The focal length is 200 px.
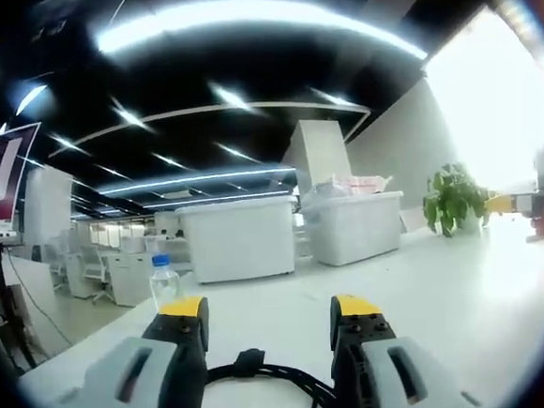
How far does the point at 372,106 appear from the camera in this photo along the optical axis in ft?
9.353

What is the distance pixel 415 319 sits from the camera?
196 millimetres

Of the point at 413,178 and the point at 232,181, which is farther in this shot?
the point at 232,181

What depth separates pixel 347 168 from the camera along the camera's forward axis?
116.51 inches

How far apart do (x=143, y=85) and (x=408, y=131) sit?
3.902 m

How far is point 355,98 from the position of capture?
270.6 cm

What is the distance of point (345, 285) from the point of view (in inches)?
17.52

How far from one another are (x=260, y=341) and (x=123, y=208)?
6.036 metres

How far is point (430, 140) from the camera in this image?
1.958m

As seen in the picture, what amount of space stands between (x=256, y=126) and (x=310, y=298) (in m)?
3.341

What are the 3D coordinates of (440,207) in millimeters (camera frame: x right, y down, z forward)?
(765, 19, 659)

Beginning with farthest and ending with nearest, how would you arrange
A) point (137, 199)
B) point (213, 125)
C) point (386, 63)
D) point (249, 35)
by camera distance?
point (137, 199) > point (213, 125) > point (386, 63) > point (249, 35)

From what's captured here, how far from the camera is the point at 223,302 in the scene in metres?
0.441

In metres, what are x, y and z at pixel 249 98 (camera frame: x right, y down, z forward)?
(-0.324, -1.566, 2.625)

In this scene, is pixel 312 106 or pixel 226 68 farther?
pixel 312 106

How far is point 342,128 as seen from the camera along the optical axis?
361.4 centimetres

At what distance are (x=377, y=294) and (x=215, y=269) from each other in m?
0.507

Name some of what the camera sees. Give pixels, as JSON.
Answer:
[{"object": "black cable", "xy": [278, 372]}, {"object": "water bottle", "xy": [163, 285]}, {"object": "potted plant", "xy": [452, 202]}, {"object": "white desk", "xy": [451, 283]}]
